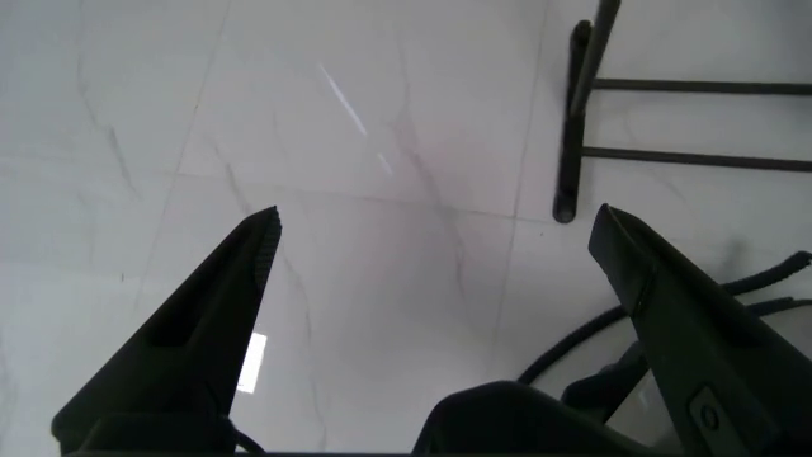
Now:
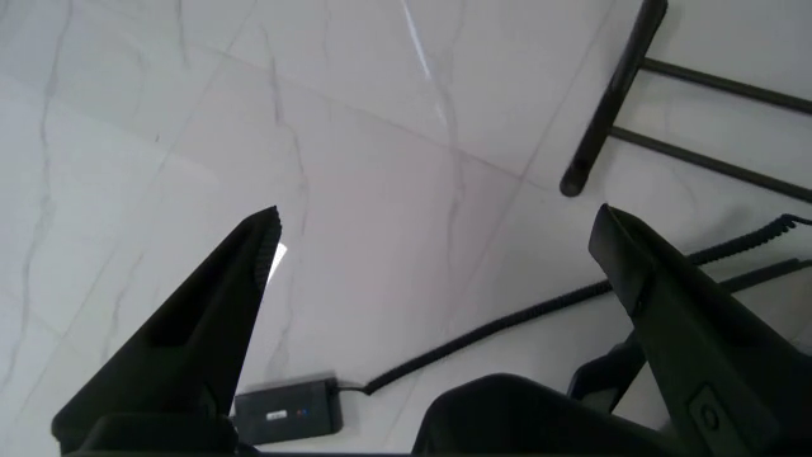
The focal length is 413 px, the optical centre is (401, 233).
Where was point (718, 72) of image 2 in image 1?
[657, 77]
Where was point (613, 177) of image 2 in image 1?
[600, 195]
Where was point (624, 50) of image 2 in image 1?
[567, 77]
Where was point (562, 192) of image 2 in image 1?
[557, 220]
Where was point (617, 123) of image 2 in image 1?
[586, 144]
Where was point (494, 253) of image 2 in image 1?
[512, 300]
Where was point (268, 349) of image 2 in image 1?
out of view
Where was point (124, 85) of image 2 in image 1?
[71, 231]
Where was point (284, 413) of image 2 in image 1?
out of view
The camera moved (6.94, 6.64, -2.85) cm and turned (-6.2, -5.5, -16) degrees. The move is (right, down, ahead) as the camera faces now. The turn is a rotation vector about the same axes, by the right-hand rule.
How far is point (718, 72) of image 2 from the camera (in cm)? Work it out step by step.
In image 1: (657, 77)
Lens distortion: small
Corrected for the turn = (657, 77) rotated by (6.2, 5.5, 16) degrees = (772, 104)
Disparity in x = 772 - 718 = 54 px
Pixels from centre = 772 - 401 = 371 px
Depth = (focal length * move right - pixels from centre * move ahead) / disparity = (413 * 6.94 - 371 * (-2.85)) / 54 = (2866.22 - (-1057.35)) / 54 = 3923.57 / 54 = 72.7 cm
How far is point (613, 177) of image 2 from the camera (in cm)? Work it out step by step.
In image 1: (600, 195)
Lens distortion: small
Corrected for the turn = (600, 195) rotated by (6.2, 5.5, 16) degrees = (662, 213)
Disparity in x = 662 - 613 = 49 px
Pixels from centre = 662 - 401 = 261 px
Depth = (focal length * move right - pixels from centre * move ahead) / disparity = (413 * 6.94 - 261 * (-2.85)) / 49 = (2866.22 - (-743.85)) / 49 = 3610.07 / 49 = 73.7 cm
